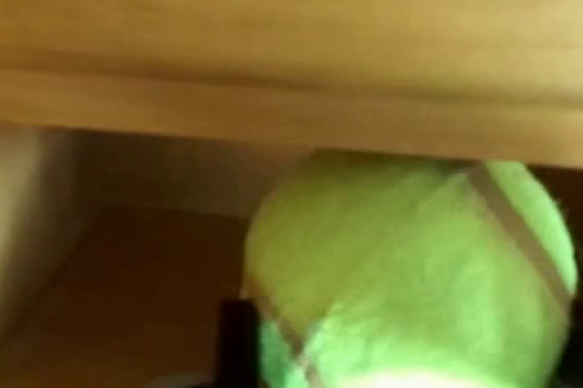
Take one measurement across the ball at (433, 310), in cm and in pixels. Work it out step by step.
Real size ~ 5.6 cm
Edge pixels: (255, 301), (570, 318)
Apparent size = sqrt((570 - 255)**2 + (318 - 301)**2) = 315 px
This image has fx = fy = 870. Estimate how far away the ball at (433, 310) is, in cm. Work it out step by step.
Distance = focal length * real size / apparent size = 870 * 5.6 / 315 = 15.5 cm
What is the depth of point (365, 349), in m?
0.150
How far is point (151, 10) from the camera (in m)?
0.131
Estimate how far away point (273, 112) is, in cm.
14.1
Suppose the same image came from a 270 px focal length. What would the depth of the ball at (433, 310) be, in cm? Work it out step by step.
Distance = focal length * real size / apparent size = 270 * 5.6 / 315 = 4.8 cm
